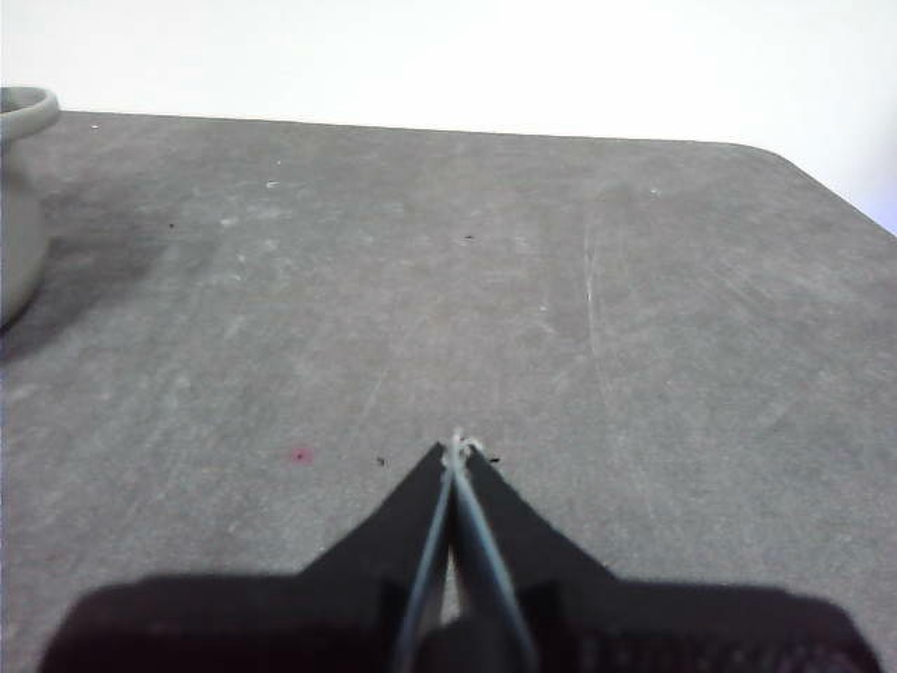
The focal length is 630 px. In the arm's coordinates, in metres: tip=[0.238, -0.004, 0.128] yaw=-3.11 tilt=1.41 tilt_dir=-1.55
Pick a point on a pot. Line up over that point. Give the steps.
Pot: pixel (18, 195)
Where the gripper would land: below the image
Offset right in the image: about -0.232 m
Offset up in the image: about 0.232 m
Image right, in the arm's axes = (cos(yaw), sin(yaw)) = (cos(-3.11), sin(-3.11)) = (-1.000, -0.032)
Image up, in the arm's axes = (-sin(yaw), cos(yaw)) = (0.032, -1.000)
Move = offset right * image right + offset up * image up = -0.232 * (-1.000, -0.032) + 0.232 * (0.032, -1.000) = (0.239, -0.225) m
New position = tip + move = (0.238, -0.004) + (0.239, -0.225) = (0.477, -0.229) m
Distance to move = sqrt(0.239^2 + (-0.225)^2) = 0.328 m
Lined up already (within 0.02 m)? 0.328 >= 0.02, so no
